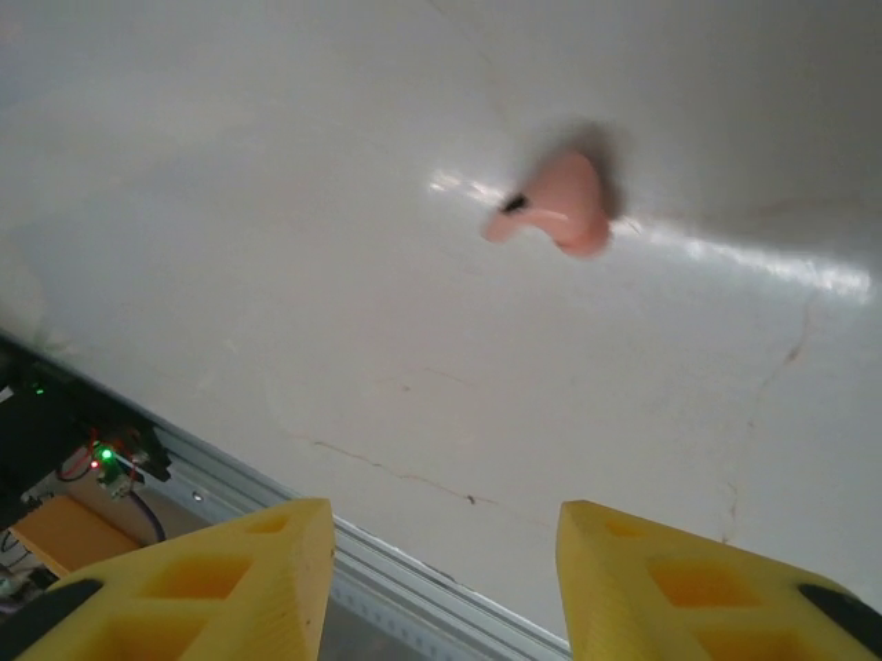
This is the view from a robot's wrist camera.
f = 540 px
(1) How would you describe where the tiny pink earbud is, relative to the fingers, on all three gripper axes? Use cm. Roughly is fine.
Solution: 2 cm right; 5 cm up; 4 cm forward
